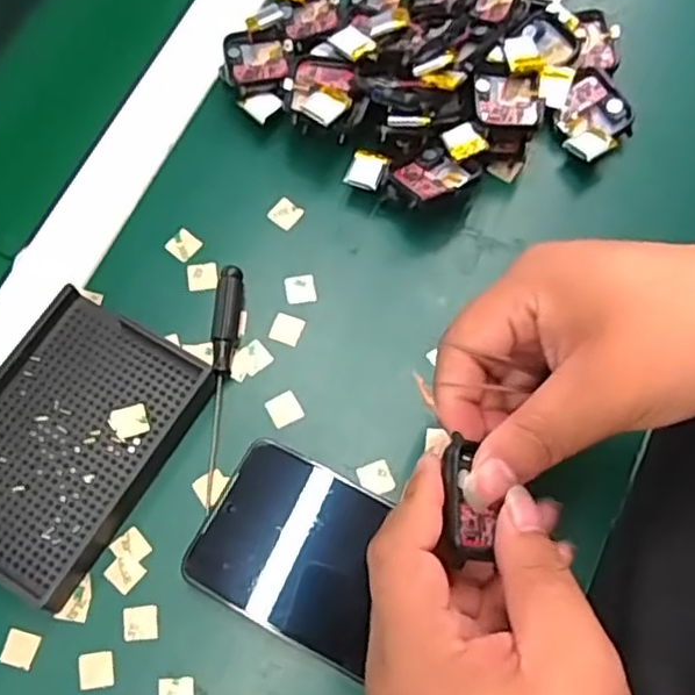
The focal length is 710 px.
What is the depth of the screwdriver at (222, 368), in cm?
36.1
